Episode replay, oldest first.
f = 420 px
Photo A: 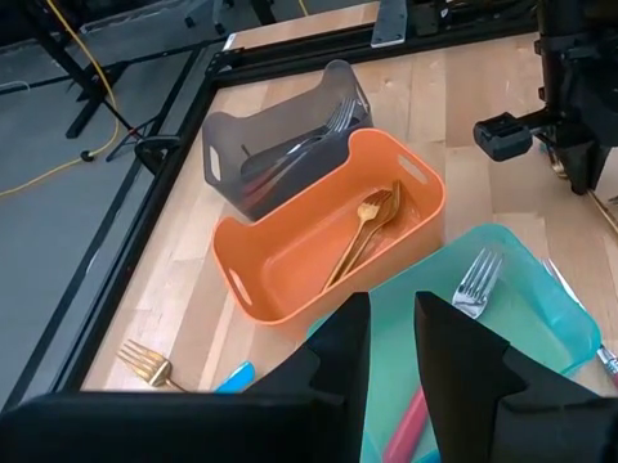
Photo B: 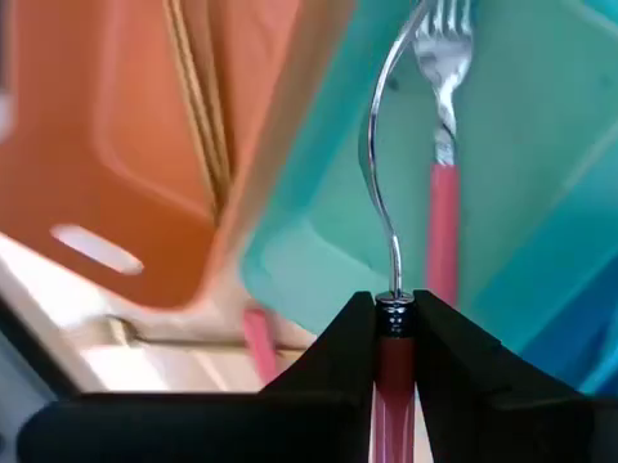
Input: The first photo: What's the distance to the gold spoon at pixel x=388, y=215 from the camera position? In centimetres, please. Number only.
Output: 43.4
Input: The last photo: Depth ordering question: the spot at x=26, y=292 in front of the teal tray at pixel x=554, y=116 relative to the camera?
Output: No
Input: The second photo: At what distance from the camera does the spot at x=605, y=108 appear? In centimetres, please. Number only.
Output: 17.9
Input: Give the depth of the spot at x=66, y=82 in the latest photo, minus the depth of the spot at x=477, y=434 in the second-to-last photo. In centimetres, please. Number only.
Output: 18.2
